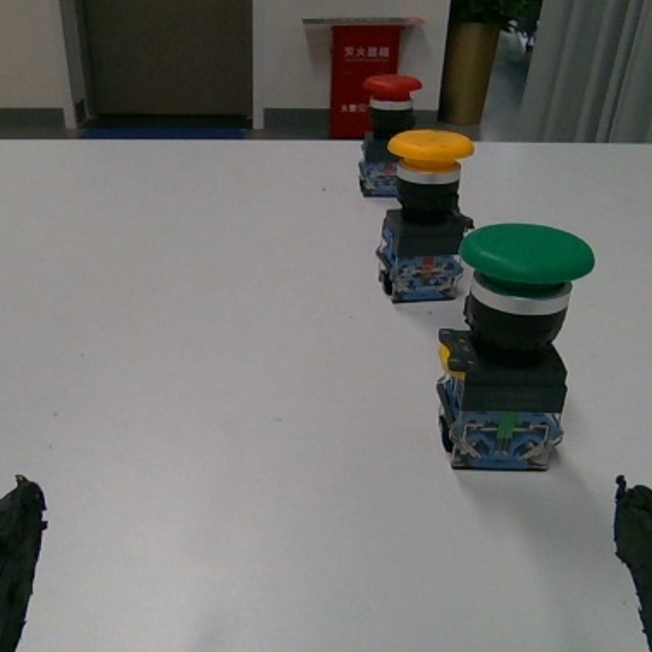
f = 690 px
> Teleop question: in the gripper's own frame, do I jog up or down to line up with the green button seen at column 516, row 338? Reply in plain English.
It's down in the gripper's frame.
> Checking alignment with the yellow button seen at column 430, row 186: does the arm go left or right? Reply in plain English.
Right for the yellow button seen at column 430, row 186.
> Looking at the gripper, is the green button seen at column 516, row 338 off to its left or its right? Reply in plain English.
For the green button seen at column 516, row 338, it's right.
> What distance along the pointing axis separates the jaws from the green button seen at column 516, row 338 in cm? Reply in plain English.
Estimated 10.6 centimetres.
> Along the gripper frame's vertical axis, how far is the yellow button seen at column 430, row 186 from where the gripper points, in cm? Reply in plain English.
Move the gripper 2.2 centimetres down.
